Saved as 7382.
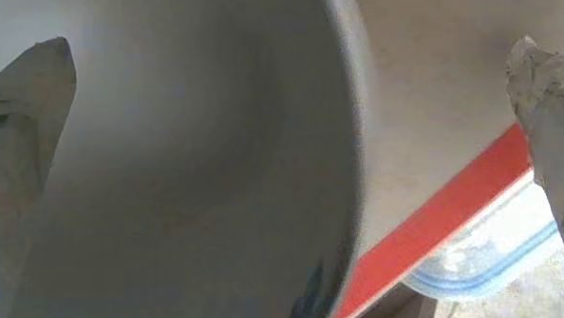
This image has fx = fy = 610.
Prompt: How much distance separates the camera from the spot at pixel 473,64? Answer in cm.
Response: 12.8cm

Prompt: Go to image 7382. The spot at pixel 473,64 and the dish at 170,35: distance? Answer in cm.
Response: 6.6cm

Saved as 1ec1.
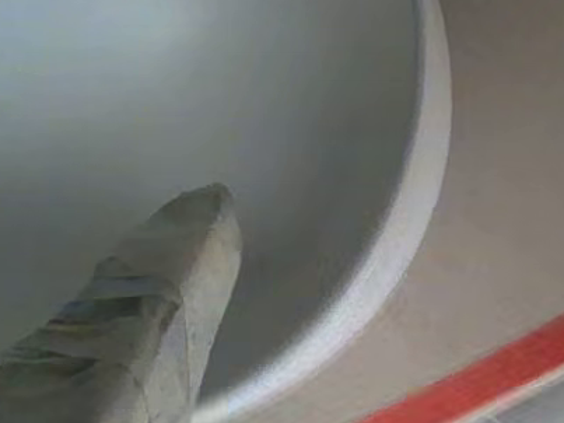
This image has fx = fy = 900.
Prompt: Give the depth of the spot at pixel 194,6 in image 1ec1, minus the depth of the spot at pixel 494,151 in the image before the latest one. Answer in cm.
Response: 4.4cm

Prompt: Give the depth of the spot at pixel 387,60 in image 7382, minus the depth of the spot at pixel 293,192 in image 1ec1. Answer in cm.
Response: -4.2cm

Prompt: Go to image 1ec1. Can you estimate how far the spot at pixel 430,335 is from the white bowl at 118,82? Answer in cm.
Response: 7.8cm

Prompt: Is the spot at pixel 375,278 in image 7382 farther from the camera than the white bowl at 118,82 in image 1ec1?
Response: no

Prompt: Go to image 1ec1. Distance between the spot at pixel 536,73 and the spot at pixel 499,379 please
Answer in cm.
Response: 6.3cm

